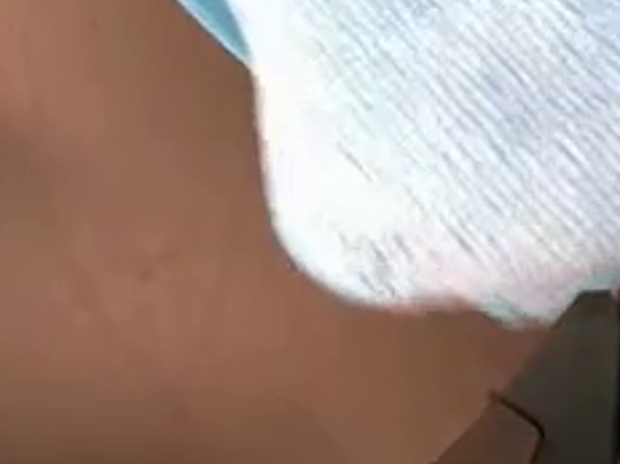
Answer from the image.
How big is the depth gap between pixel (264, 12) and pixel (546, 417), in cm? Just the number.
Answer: 7.6
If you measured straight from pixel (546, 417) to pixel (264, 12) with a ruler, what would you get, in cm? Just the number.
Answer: 9.5
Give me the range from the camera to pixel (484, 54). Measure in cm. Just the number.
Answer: 12.1
